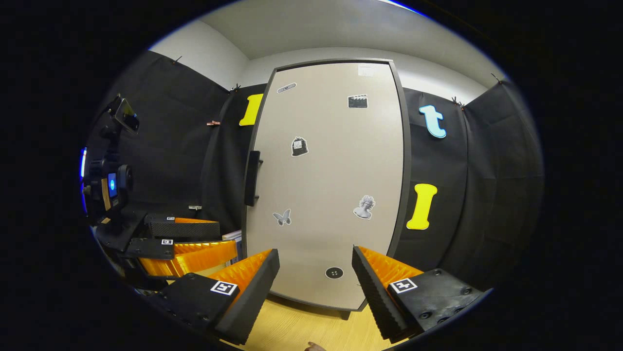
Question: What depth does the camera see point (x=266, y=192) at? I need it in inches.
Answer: 13.8

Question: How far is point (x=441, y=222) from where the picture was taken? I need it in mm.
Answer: 617

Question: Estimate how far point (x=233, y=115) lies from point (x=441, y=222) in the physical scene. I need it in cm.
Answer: 162.0

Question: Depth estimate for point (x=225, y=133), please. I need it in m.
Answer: 0.995

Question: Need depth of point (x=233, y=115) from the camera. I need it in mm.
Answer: 1007

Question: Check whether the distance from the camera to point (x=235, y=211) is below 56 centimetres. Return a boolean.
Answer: false

